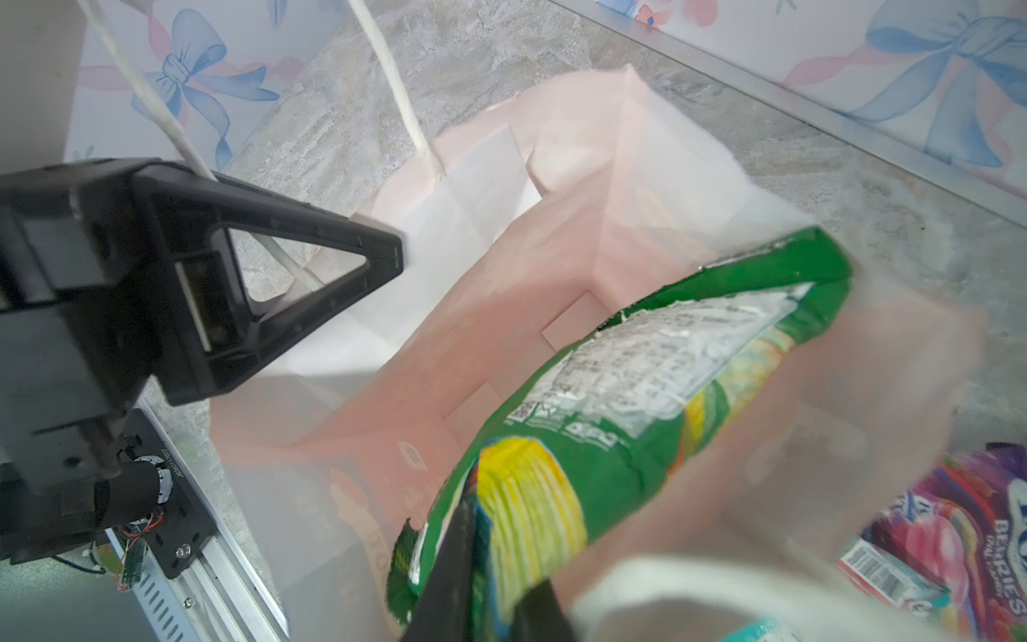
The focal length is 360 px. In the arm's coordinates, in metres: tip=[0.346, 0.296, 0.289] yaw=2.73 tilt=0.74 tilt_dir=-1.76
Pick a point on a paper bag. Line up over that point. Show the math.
Paper bag: at (650, 204)
Going straight down, the gripper lands at: (536, 448)
Gap right in the picture ≈ 0.063 m
Gap up in the picture ≈ 0.106 m
Picture right, in the arm's axes = (cos(yaw), sin(yaw)) = (cos(2.73), sin(2.73)) = (-0.916, 0.400)
Picture up, in the arm's axes = (-sin(yaw), cos(yaw)) = (-0.400, -0.916)
Move = gap right × picture right + gap up × picture up = 0.063 × (-0.916, 0.400) + 0.106 × (-0.400, -0.916) = (-0.100, -0.072) m
Target = tip + move = (0.346, 0.296) + (-0.100, -0.072) = (0.246, 0.224) m
Length of the move = √((-0.100)² + (-0.072)²) = 0.123 m
Lined up before the move (within 0.02 m)? 0.123 ≥ 0.02, so no
